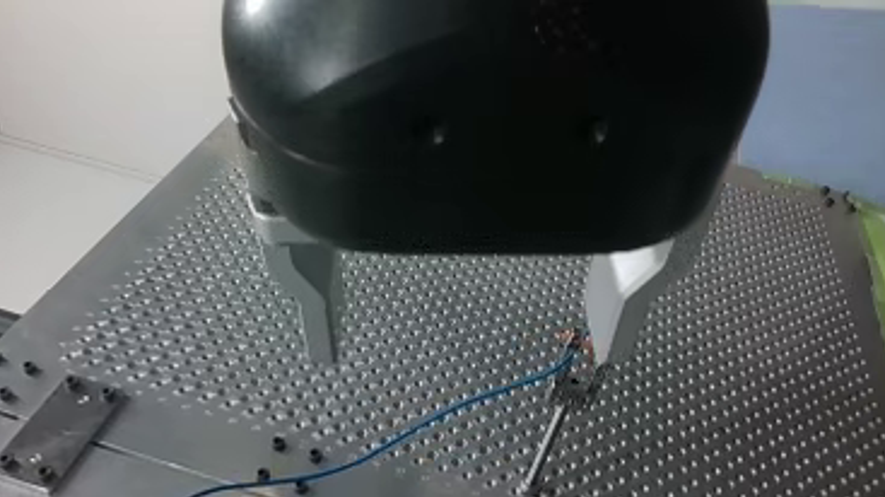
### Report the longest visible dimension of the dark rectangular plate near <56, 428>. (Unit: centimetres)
It measures roughly 9.5 cm.

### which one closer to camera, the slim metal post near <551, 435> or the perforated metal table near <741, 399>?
The slim metal post is closest.

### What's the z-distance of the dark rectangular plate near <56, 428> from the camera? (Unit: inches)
Looks like 21.7 in.

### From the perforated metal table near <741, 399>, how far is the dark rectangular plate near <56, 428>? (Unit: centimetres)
roughly 58.9 cm

